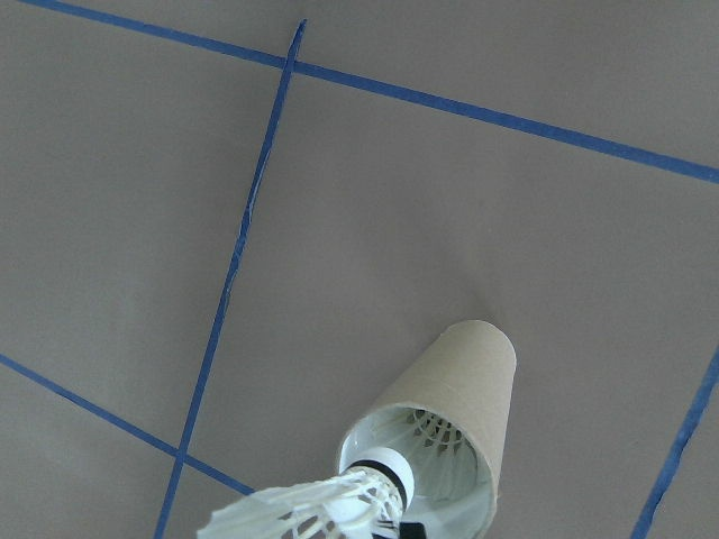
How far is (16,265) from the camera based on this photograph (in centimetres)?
56.9

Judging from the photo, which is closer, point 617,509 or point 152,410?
point 617,509

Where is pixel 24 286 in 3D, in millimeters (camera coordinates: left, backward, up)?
(358, -565, -8)

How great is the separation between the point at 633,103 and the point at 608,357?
0.179m

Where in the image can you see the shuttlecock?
(326, 505)

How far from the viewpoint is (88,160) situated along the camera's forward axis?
20.78 inches

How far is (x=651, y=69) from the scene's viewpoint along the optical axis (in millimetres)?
360

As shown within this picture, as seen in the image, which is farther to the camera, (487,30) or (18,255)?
(18,255)

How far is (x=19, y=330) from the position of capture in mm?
570

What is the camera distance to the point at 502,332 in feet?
1.326

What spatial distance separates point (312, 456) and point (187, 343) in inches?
6.23

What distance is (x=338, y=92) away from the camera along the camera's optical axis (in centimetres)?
43.5

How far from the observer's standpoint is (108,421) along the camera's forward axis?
53.9cm

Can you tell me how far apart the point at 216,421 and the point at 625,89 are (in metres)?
0.435

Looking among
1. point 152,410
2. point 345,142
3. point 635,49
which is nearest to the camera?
point 635,49

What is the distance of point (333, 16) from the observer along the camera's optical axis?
1.423ft

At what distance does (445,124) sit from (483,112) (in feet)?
0.097

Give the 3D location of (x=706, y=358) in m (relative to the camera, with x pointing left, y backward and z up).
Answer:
(-0.239, -0.362, -0.055)
